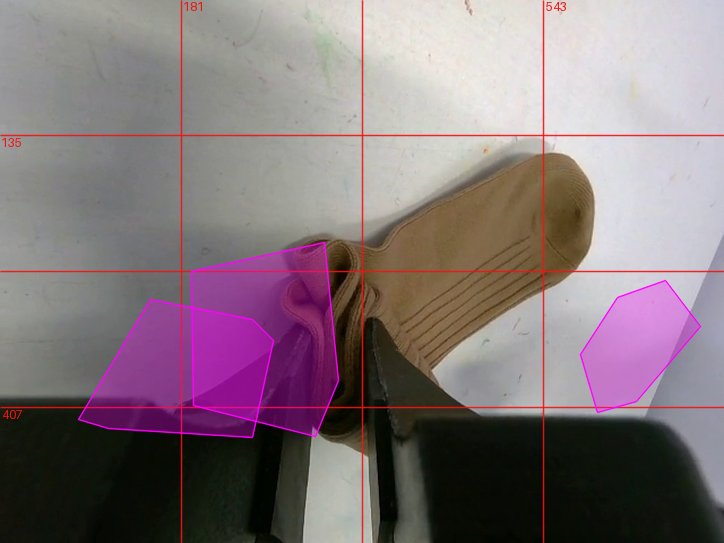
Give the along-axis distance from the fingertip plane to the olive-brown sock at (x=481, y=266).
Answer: 49 millimetres
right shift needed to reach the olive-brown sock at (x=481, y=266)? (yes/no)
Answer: yes
